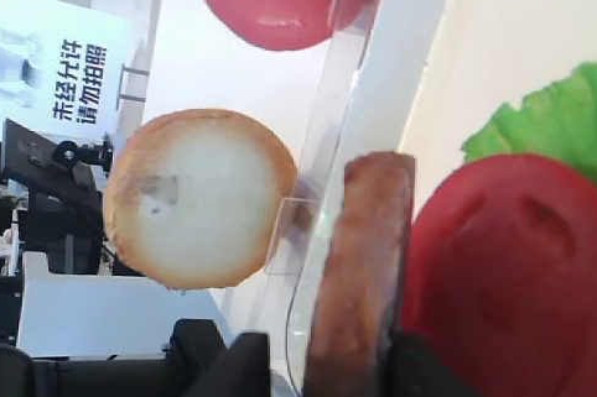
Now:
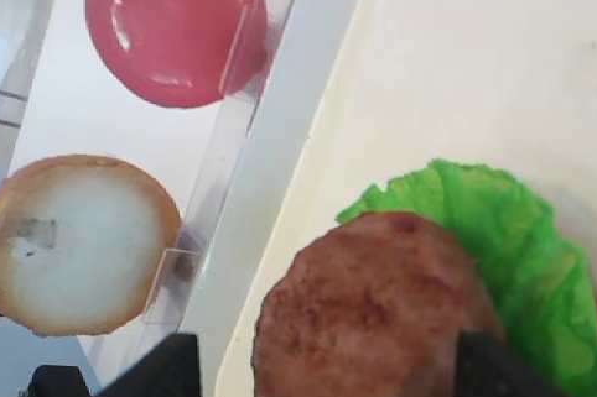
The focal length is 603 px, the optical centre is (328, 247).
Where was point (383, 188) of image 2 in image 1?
[517, 107]
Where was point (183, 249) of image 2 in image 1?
[300, 197]
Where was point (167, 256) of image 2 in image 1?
[285, 206]
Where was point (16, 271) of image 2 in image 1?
[144, 228]
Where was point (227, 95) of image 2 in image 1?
[336, 31]
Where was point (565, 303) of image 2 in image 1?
out of view
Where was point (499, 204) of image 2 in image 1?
out of view
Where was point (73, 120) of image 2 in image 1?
[191, 83]
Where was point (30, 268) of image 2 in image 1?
[157, 225]
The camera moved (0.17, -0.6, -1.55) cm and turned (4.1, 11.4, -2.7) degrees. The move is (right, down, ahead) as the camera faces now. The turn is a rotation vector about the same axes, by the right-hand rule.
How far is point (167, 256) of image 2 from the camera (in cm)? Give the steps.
Match in image 1: (285, 206)
Lens distortion: small
Corrected for the turn = (285, 206) rotated by (-4.1, -11.4, 2.7) degrees = (162, 244)
Disparity in y = 244 - 256 = -12 px
Pixels from centre = 244 - 247 = -3 px
Depth = (focal length * move down - pixels from centre * move ahead) / disparity = (603 * (-0.6) - (-3) * (-1.55)) / (-12) = (-361.8 - 4.65) / (-12) = -366.45 / (-12) = 30.5 cm
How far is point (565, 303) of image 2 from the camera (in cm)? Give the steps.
Match in image 1: out of view, so can't triangulate
Depth by eye: about 14.4 cm
